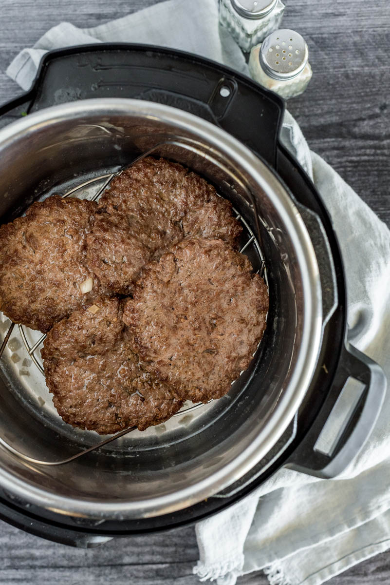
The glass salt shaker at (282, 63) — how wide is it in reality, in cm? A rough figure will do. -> Somewhere near 5 cm.
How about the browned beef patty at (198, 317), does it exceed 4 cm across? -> yes
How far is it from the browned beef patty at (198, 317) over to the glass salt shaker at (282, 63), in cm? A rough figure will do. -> 21 cm
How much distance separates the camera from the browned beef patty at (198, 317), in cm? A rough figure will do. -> Estimated at 55 cm.
